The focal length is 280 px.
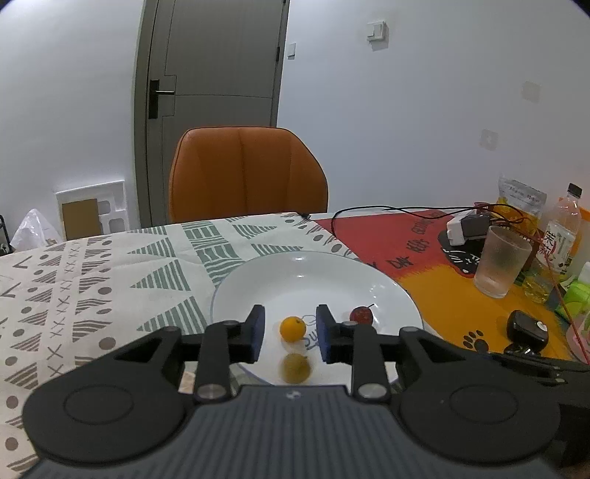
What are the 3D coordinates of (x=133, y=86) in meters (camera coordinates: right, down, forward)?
(-0.891, -0.895, 1.146)

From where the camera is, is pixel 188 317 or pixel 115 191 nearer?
pixel 188 317

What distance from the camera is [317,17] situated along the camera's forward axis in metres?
1.086

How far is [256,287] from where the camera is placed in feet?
0.984

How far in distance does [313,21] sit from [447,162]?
43.49 inches

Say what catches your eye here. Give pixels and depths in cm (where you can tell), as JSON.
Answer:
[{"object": "table", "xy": [93, 265], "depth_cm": 32.2}, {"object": "blurred orange", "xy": [296, 366]}]

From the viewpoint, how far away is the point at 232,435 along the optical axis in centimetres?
4.4

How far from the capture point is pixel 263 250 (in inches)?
16.33

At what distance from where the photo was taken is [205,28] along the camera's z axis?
1.163 metres

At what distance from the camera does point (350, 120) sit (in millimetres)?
1091

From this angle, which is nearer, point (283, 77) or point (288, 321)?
point (288, 321)

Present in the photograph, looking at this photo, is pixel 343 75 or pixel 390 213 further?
pixel 343 75

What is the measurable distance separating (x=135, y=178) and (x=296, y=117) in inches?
40.01

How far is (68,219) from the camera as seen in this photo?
1.205 meters

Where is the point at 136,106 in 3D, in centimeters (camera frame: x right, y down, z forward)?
(-88.1, -78.8, 121.2)

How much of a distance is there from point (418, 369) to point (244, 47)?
5.932ft

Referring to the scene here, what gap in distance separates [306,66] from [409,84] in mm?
726

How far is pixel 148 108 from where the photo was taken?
4.117 feet
